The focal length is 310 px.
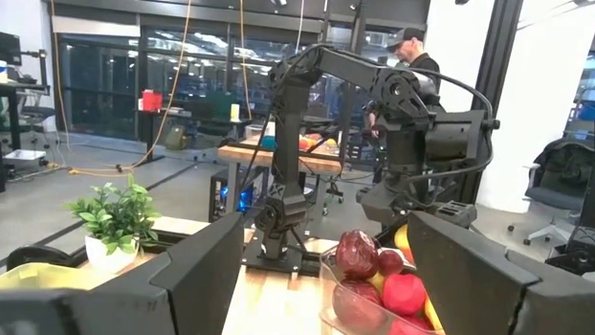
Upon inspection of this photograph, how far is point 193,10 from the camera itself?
14.464ft

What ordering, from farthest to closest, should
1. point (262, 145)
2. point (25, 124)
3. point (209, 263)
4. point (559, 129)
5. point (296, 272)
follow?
point (25, 124) → point (559, 129) → point (262, 145) → point (296, 272) → point (209, 263)

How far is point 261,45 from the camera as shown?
4.435m

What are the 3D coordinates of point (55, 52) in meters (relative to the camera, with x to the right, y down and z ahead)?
(-3.601, -1.712, 4.619)

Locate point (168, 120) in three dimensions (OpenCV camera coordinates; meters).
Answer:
(-1.900, -0.699, 4.596)

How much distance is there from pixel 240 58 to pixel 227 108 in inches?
30.49

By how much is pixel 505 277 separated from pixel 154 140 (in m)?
5.131

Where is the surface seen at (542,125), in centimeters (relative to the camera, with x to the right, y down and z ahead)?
(274.0, -46.4, 337.9)

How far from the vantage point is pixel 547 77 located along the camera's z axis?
10.834ft

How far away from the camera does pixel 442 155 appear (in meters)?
0.396

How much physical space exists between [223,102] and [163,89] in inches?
40.54

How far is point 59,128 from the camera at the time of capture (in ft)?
15.637

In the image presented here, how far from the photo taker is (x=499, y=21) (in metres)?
0.530

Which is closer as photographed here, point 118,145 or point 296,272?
point 296,272

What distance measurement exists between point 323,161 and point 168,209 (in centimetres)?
185.4

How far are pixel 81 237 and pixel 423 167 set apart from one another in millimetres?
2702

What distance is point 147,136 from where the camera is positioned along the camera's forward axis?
4.654 m

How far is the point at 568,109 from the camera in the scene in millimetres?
3286

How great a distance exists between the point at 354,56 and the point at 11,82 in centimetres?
439.4

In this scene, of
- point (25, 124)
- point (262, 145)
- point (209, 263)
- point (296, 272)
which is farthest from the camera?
point (25, 124)

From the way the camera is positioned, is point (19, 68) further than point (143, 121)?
No

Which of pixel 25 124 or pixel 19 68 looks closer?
pixel 19 68

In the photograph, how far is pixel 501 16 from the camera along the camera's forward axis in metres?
0.527
